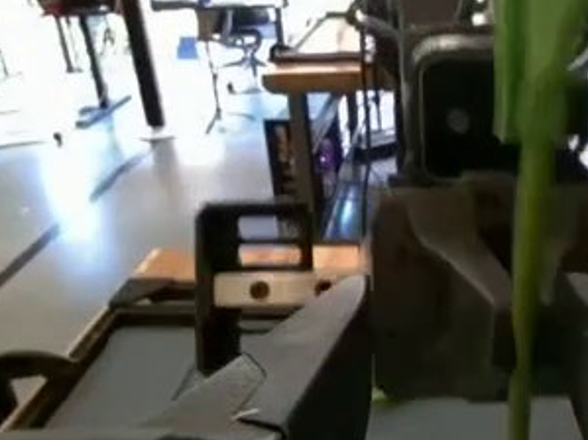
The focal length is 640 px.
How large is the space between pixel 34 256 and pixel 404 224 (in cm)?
303.1

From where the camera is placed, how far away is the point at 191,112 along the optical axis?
4632 millimetres

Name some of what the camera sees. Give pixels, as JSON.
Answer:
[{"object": "stem", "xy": [524, 287]}]

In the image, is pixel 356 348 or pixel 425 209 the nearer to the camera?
pixel 356 348

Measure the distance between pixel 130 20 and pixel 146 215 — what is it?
5.153ft

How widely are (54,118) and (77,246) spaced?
2017 millimetres

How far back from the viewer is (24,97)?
5.139m

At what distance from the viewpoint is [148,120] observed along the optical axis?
172.47 inches

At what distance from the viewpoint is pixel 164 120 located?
4.431 meters

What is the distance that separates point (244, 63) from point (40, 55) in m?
1.671

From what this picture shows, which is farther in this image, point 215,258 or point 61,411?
point 61,411

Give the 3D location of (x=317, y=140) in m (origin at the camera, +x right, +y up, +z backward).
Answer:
(0.093, 0.289, -2.317)

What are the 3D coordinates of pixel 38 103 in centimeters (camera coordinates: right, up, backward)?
(-184.1, 86.9, -503.3)

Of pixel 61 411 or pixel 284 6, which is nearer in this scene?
pixel 61 411

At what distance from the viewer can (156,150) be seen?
4.082m

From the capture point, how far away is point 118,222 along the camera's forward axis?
3.187 metres

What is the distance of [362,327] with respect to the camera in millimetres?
91

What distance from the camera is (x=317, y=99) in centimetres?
238.7
